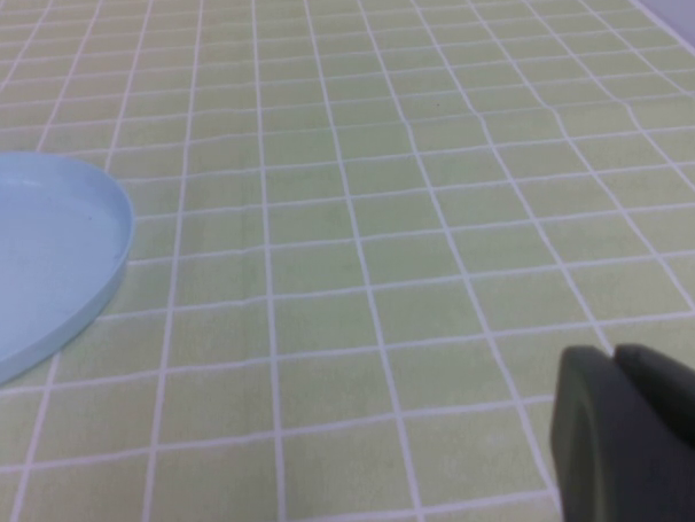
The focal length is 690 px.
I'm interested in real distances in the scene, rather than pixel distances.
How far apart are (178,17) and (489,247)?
39.9 centimetres

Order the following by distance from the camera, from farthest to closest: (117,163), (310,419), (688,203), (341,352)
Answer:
(117,163) → (688,203) → (341,352) → (310,419)

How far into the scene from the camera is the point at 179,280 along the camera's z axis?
354 mm

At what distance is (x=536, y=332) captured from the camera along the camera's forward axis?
0.32 meters

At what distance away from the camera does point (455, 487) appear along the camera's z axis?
0.26 meters

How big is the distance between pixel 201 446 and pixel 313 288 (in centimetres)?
10.1

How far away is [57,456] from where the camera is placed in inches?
10.85

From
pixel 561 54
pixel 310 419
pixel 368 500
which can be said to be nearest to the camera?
pixel 368 500

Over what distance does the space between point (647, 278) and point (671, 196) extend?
3.07 inches

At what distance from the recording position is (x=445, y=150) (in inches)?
17.46

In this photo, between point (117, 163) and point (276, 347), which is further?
point (117, 163)

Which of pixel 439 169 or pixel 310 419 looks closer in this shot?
pixel 310 419

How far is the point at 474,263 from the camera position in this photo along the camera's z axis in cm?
35.9

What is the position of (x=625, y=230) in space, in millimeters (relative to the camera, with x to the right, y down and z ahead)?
(150, -17, 378)

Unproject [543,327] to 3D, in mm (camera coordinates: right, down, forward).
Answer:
(91, 31, 323)

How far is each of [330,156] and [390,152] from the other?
3.8cm

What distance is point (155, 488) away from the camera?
0.26 metres

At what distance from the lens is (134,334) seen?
0.33 metres

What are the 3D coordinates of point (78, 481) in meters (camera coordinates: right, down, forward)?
(-0.103, 0.084, 0.266)

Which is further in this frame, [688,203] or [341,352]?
[688,203]

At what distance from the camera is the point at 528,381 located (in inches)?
11.77

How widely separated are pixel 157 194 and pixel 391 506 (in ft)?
0.79

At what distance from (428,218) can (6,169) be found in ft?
0.82
